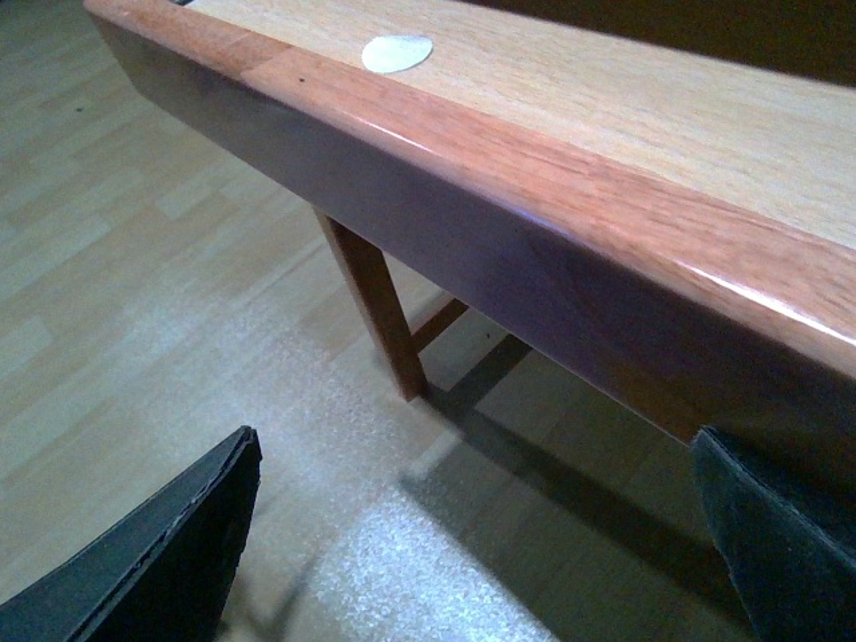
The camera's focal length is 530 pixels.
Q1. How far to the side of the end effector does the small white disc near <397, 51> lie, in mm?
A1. left 19 mm

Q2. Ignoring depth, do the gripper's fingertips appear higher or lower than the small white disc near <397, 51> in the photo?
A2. lower

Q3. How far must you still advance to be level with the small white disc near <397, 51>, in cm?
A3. 13.8 cm

